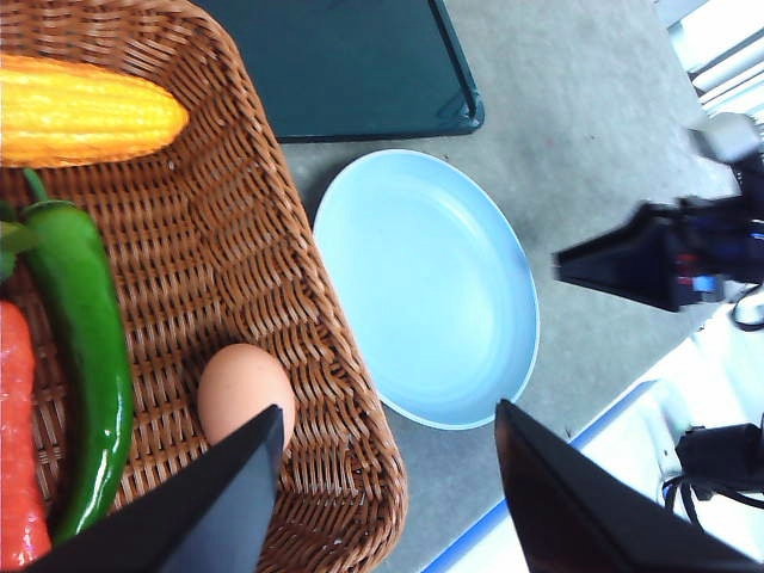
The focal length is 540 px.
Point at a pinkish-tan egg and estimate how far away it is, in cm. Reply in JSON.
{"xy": [241, 388], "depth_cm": 25.3}
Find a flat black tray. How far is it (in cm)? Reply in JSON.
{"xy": [345, 61], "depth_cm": 41.8}
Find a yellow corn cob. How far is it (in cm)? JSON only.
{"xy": [82, 109], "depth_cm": 24.0}
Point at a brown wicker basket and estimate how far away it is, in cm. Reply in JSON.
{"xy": [276, 239], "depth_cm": 28.1}
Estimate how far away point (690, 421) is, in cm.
55.8
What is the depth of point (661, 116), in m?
0.77
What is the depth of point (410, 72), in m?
0.46
